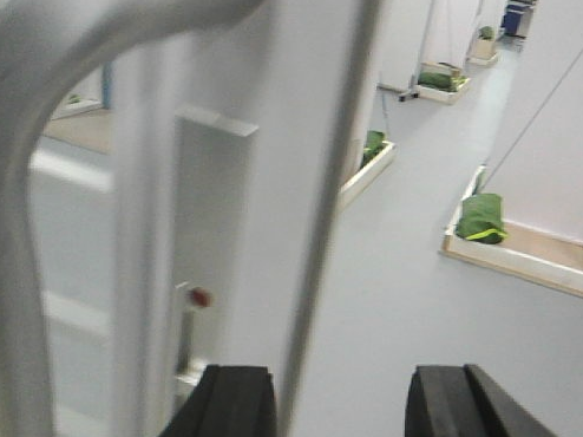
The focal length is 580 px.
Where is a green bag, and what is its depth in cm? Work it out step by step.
Location: (479, 224)
Opposite edges: (460, 219), (500, 219)
Apparent span = 500 - 460 = 40 px
Physical span ~ 16.6 cm
Distance = focal length * physical span / apparent span = 580 * 16.6 / 40 = 240.7 cm
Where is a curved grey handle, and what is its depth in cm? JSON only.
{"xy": [54, 33], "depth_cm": 15.4}
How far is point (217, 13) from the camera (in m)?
0.190
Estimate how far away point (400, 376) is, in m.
1.714
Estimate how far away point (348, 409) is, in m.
1.558
